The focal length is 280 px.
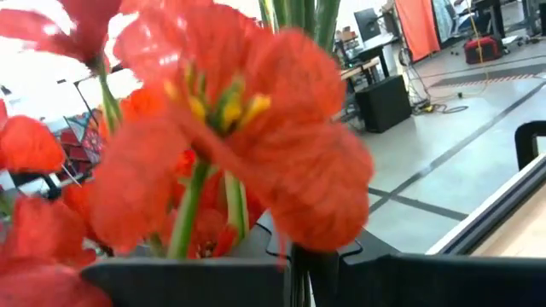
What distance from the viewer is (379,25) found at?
155.13 inches

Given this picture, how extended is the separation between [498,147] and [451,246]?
2.359 meters

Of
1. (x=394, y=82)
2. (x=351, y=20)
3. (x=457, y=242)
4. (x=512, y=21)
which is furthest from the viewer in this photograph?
(x=512, y=21)

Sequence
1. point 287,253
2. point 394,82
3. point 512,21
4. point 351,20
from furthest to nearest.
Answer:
1. point 512,21
2. point 351,20
3. point 394,82
4. point 287,253

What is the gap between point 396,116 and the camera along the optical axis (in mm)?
3458

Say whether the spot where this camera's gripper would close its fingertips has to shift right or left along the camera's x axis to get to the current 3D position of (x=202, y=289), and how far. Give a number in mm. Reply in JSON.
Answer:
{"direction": "left", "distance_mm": 19}

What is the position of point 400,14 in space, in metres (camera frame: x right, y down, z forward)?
(1.869, -2.106, 4.067)

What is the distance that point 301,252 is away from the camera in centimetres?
6.9

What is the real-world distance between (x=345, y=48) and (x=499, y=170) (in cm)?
251.4

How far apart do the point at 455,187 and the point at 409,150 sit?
84.5cm

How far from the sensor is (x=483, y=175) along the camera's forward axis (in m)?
1.921

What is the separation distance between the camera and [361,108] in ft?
11.499

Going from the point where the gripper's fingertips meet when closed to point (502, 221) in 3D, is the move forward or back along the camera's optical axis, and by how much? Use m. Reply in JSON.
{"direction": "forward", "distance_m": 0.280}

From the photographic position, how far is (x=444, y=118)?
3.110m

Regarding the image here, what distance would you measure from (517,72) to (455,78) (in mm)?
778

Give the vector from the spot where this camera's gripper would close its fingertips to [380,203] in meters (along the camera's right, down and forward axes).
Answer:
(0.788, 0.341, 1.980)

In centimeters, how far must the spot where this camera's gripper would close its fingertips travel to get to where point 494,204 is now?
44.0

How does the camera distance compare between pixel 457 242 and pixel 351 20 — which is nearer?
pixel 457 242

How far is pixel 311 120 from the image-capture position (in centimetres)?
6.7

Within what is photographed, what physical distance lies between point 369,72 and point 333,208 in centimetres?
395.8

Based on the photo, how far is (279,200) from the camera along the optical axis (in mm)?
64

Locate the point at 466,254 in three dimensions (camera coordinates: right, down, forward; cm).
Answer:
(25.3, 13.0, 36.1)

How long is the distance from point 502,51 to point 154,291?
5.805 metres

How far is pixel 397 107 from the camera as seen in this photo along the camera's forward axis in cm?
344.5

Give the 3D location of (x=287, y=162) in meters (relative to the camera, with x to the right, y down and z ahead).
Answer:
(0.003, 0.002, 0.065)

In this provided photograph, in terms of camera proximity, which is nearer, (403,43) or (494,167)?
(494,167)

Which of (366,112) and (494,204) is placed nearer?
(494,204)
